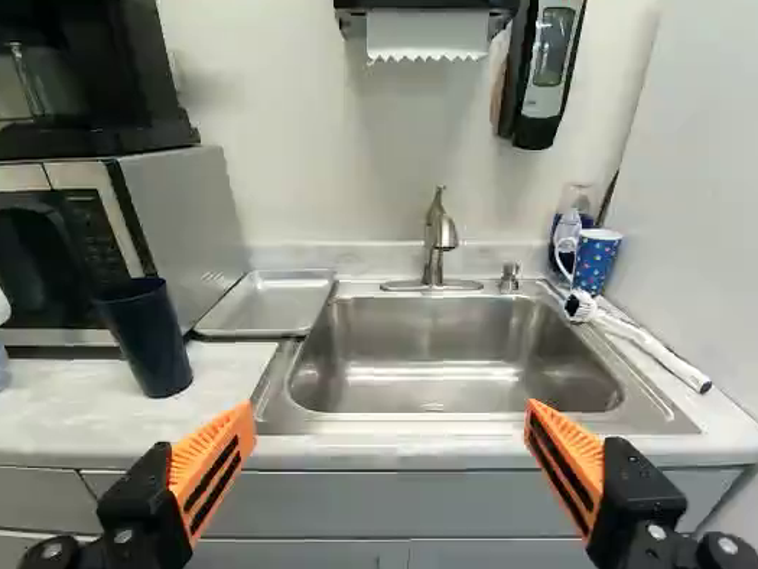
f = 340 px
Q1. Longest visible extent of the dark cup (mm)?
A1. 171

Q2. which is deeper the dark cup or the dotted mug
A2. dotted mug

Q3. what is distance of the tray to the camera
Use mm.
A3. 740

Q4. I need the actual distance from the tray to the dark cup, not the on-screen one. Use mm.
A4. 309

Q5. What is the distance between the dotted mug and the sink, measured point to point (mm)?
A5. 370

